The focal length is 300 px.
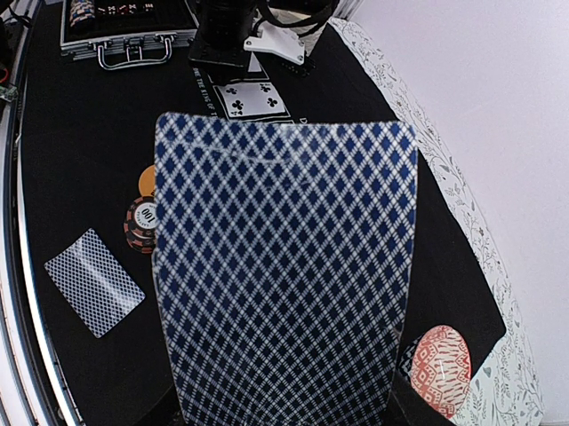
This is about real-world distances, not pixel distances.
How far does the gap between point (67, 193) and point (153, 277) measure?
0.408 feet

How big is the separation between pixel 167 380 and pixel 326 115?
1.339 ft

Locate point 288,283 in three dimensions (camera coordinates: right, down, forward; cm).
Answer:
(0.0, 1.6, 6.4)

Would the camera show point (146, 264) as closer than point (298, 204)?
No

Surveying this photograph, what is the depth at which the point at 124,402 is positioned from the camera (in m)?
0.20

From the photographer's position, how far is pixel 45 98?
267 millimetres

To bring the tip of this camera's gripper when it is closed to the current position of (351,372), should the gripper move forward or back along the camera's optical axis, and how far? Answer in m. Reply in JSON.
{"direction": "back", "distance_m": 0.027}

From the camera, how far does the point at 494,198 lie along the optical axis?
0.52 metres

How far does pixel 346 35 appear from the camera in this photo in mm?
622

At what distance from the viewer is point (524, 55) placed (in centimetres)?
38.8

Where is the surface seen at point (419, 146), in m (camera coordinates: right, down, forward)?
(0.255, -0.124, 0.536)

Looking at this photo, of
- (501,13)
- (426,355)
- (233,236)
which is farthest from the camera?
(501,13)

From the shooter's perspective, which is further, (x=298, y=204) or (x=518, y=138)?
(x=518, y=138)

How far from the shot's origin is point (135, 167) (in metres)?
0.29

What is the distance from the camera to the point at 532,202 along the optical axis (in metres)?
0.45

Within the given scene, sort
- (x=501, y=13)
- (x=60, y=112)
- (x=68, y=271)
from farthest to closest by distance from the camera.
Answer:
(x=501, y=13), (x=60, y=112), (x=68, y=271)

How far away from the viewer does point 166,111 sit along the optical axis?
334mm

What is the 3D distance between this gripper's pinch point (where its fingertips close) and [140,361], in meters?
0.20

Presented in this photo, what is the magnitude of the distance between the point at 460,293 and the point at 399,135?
45.8 centimetres

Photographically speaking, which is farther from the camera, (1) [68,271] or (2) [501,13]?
(2) [501,13]

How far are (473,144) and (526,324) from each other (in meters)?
0.41

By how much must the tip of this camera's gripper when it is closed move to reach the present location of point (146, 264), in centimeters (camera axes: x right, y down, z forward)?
(-13.1, -0.3, 16.3)

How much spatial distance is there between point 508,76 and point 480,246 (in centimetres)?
33.7

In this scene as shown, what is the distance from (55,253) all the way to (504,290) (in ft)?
2.35

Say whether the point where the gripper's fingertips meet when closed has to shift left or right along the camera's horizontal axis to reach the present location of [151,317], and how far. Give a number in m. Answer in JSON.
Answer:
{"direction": "left", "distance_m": 0.121}

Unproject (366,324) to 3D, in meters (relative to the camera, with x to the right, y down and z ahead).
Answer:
(0.019, 0.026, 0.066)

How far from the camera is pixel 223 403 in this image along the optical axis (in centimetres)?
6.1
